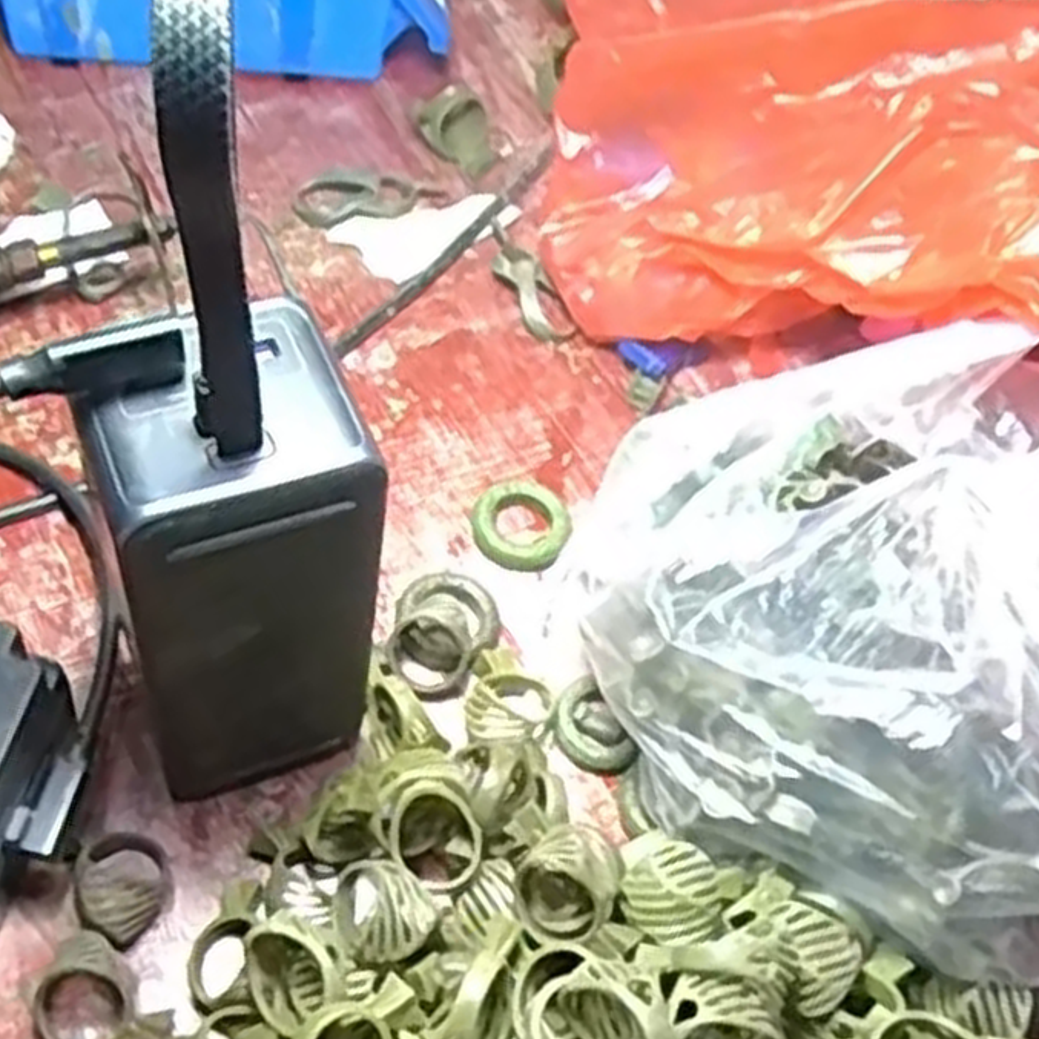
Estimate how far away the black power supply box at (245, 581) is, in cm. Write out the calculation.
Endpoints: (175, 319), (293, 770)
Actual size ≈ 11.1 cm
Apparent size = √((293 - 175)² + (770 - 319)²) = 466 px
Focal length ≈ 1230 px
Depth = focal length · actual size / apparent size = 1230 · 11.1 / 466 = 29.3 cm
